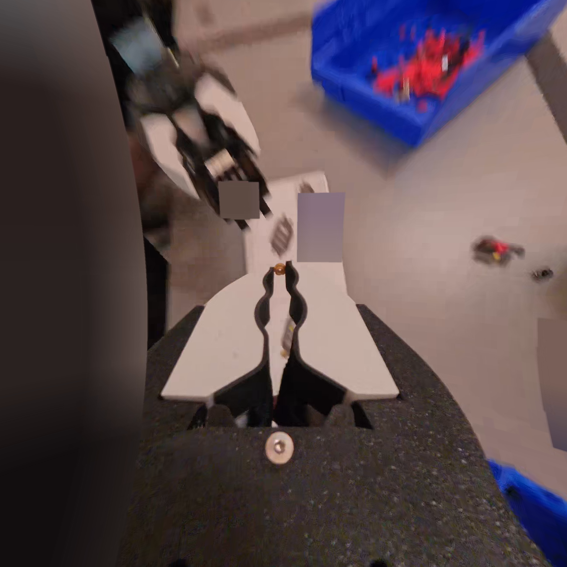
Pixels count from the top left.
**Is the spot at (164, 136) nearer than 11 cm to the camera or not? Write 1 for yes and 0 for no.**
0

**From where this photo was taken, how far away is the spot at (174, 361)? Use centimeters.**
Approximately 7.3 cm

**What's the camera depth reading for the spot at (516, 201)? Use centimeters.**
Approximately 30.8 cm

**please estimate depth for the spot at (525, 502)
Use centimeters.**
Approximately 23.3 cm

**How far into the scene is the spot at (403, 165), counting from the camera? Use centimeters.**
Approximately 34.3 cm

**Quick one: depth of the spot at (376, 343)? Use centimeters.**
Approximately 7.8 cm

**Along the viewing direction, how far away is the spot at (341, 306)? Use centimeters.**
Approximately 9.4 cm

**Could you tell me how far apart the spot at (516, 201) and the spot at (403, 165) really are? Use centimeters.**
Approximately 14.8 cm

